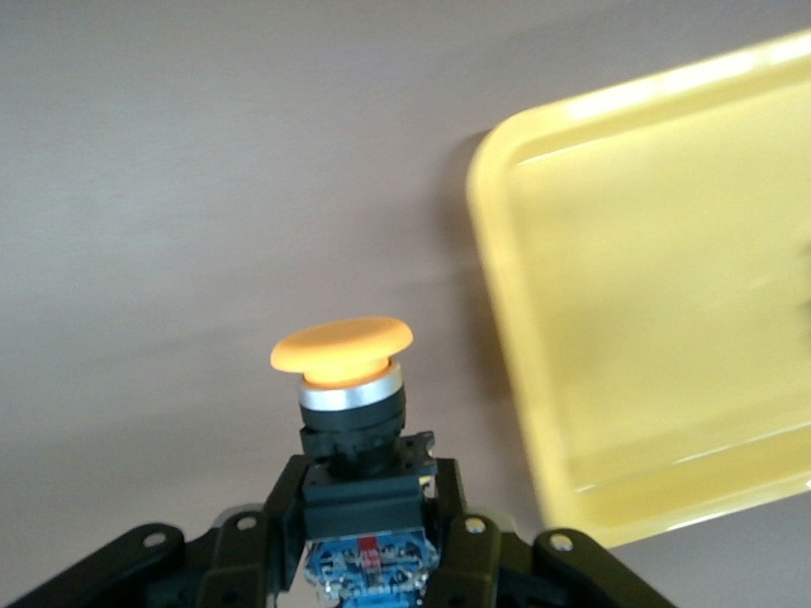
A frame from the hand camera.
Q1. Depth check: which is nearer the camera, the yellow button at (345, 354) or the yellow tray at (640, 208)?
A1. The yellow button.

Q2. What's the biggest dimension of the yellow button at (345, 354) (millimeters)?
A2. Maybe 38 millimeters.

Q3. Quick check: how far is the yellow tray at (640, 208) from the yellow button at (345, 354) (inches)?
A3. Straight line: 8.9 inches.

